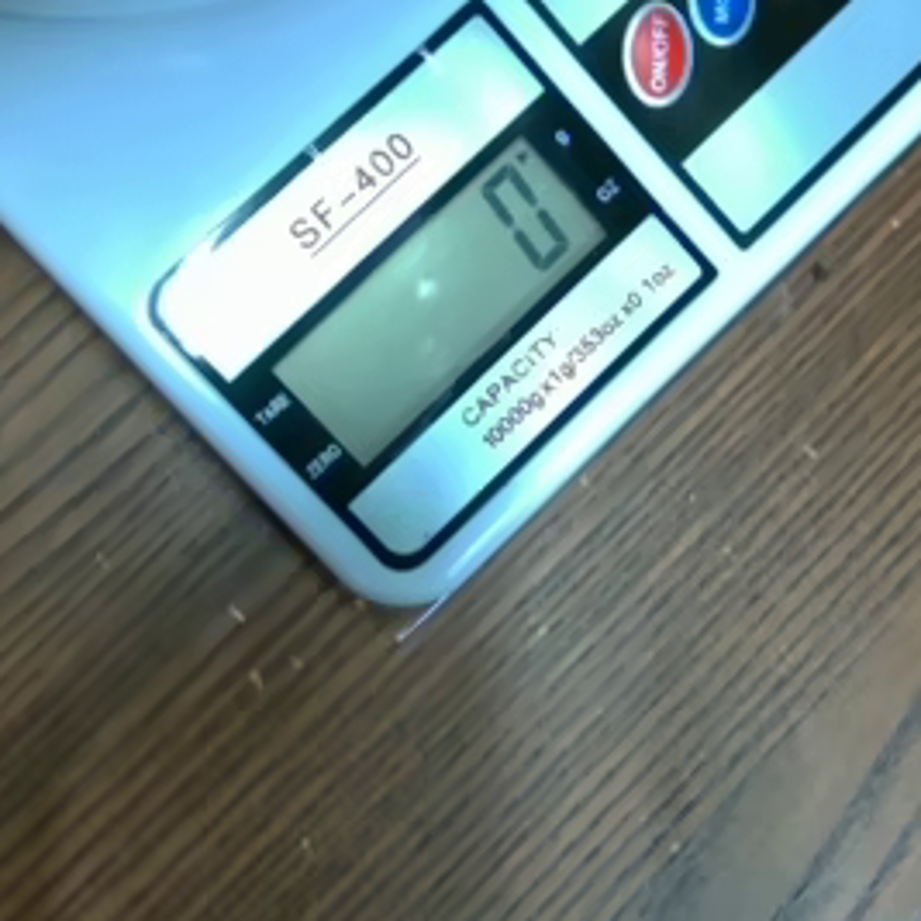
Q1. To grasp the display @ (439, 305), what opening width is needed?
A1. about 2.0 cm

